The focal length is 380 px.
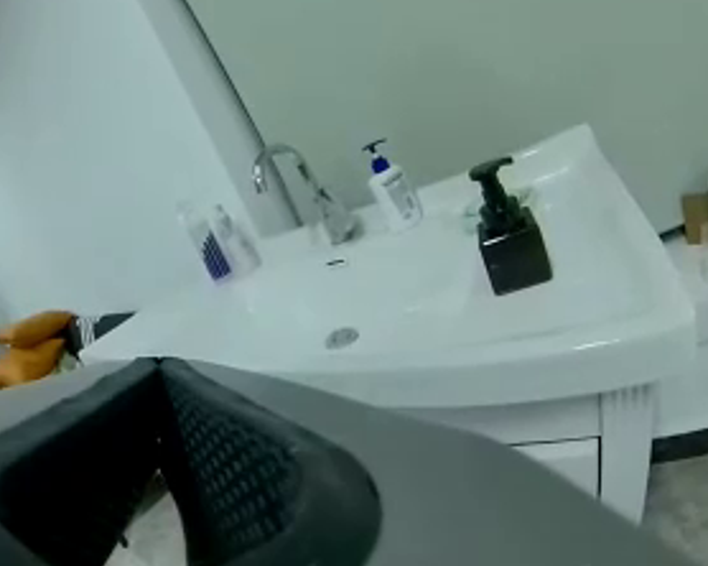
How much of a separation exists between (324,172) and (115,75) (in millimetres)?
723

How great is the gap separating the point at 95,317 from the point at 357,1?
1.850 meters

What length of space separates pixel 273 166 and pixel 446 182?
1.774 feet

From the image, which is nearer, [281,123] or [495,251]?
[495,251]

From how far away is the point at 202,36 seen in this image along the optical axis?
93.9 cm

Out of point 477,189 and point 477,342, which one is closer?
point 477,342

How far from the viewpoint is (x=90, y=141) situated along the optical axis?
109.8 centimetres

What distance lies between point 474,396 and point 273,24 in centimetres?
95.5

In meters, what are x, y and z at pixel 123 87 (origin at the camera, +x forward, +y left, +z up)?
(0.920, 0.664, 0.586)

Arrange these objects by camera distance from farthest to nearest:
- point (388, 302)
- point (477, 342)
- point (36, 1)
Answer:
1. point (36, 1)
2. point (388, 302)
3. point (477, 342)

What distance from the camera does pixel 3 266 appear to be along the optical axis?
85.64 inches

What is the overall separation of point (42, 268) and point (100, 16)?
5.596 ft

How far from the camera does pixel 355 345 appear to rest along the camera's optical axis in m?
0.523

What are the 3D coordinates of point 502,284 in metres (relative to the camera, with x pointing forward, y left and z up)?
(0.472, -0.166, -0.005)

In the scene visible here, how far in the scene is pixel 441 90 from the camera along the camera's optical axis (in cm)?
87.2

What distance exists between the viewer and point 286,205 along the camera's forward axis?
1.152 m

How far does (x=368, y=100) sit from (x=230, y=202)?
0.451 m

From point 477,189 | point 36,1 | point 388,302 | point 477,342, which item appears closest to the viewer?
point 477,342

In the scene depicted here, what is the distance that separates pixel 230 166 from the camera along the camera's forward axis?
97.1 centimetres

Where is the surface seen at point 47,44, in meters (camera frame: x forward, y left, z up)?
(0.918, 1.074, 0.870)

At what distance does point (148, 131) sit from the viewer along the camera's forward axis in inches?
38.38

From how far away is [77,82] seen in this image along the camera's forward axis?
96.9 cm
